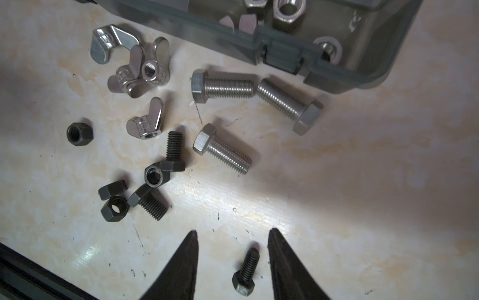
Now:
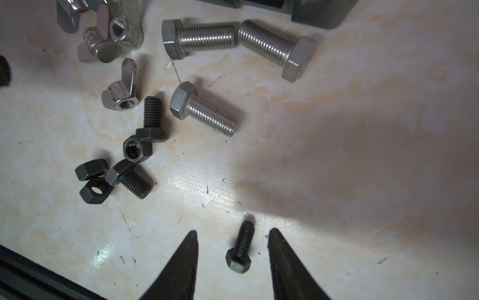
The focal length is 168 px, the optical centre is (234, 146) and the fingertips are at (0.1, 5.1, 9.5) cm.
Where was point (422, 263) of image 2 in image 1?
[402, 296]
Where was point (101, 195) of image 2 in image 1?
[120, 214]
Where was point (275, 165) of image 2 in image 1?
[281, 201]
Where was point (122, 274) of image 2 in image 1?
[131, 286]
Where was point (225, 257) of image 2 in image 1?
[232, 279]
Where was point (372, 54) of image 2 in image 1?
[369, 117]
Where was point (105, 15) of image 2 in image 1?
[138, 57]
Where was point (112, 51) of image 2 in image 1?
[142, 88]
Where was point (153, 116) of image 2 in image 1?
[175, 150]
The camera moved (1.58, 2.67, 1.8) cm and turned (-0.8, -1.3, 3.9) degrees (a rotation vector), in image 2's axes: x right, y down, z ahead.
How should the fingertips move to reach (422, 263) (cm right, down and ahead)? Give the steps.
Match in image 1: (402, 296)
Lens distortion: small, but non-square pixels can throw off triangulation
Depth by eye ≈ 11.7 cm
Right of the camera ≈ 13.1 cm
Down from the camera ≈ 7.6 cm
From the fingertips = (right, down, depth) − fingertips = (13.1, 7.6, 11.7) − (0.1, 5.1, 9.5) = (13.0, 2.5, 2.2) cm
Would closing now pinch that exact spot? no
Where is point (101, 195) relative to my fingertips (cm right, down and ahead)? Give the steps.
Match in image 1: (120, 214)
Lens distortion: small
Without the rotation = (120, 214) rotated by (0.8, 1.3, -3.9) degrees = (131, 218)
Parallax in x = 131 − 101 = 30 px
Pixels from centre = 131 − 234 = -103 px
Depth = (focal length × move right − pixels from centre × move ahead) / parallax = (168 × 1.58 − (-103) × 1.8) / 30 = (265.44 − (-185.4)) / 30 = 450.84 / 30 = 15.0 cm
Right of the camera ≈ -11.9 cm
Down from the camera ≈ 4.1 cm
From the fingertips = (right, down, depth) − fingertips = (-11.9, 4.1, 15.0) − (0.1, 5.1, 9.5) = (-12.0, -1.0, 5.5) cm
Would closing now pinch that exact spot? no
